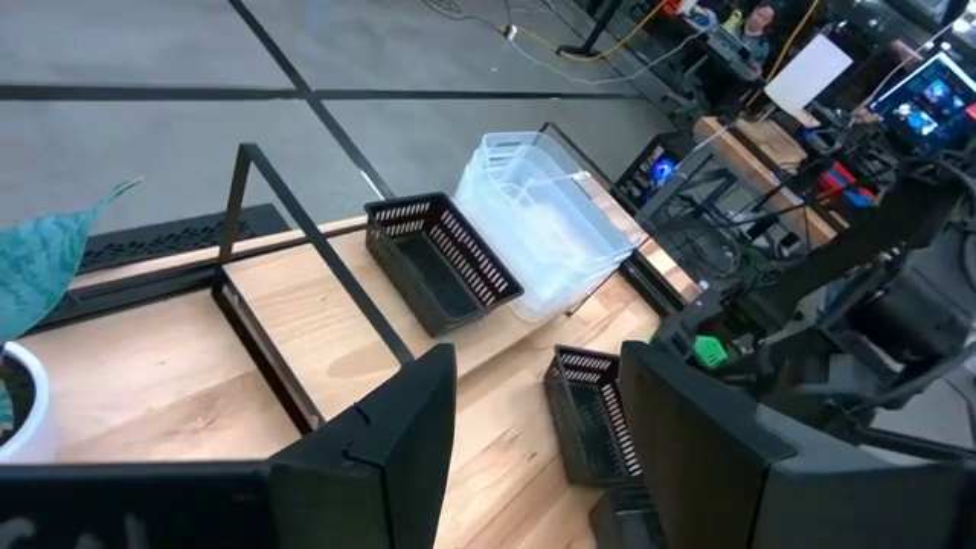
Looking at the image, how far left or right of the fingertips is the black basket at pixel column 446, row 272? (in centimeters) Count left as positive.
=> +6.4
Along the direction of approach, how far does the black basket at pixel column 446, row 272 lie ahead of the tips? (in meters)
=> 0.423
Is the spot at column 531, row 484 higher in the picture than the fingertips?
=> no
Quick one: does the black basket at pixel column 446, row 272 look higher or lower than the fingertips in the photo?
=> higher
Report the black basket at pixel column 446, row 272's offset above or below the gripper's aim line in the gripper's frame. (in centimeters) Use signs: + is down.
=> +12.5
